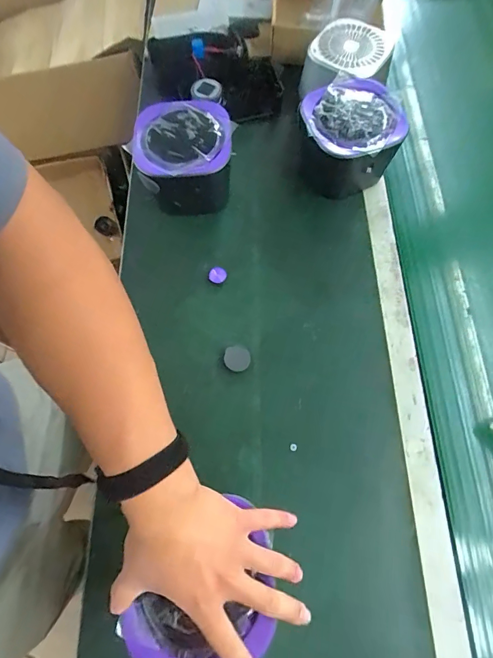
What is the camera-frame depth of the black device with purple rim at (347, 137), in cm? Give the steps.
Edges: (343, 76), (343, 199)
Physical size parallel to the image plane ~ 19.1 cm
Size in the image = 199 - 76 = 123 px
Focal length ~ 370 px
Distance from the camera = focal length * physical size / size in the image = 370 * 19.1 / 123 = 57.5 cm
